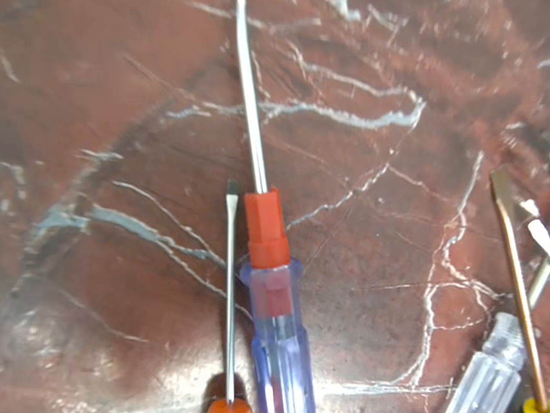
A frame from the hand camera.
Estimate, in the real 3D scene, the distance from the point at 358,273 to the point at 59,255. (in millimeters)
About 106 millimeters
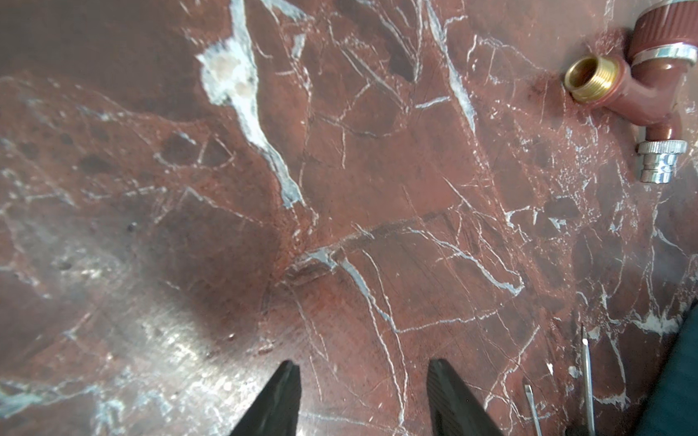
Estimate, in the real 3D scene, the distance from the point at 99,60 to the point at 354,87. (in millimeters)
About 94 millimeters
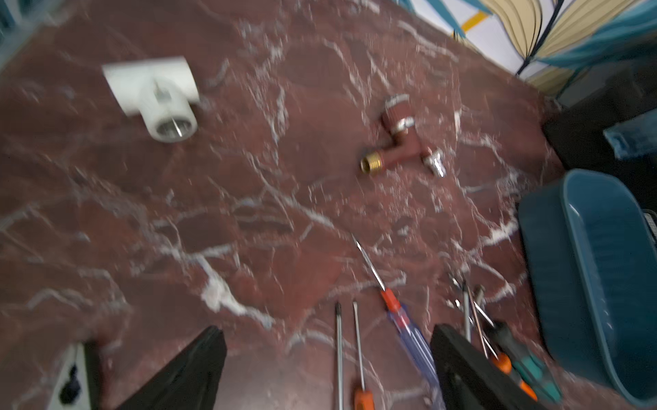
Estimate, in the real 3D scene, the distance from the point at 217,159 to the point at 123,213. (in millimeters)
About 88 millimeters
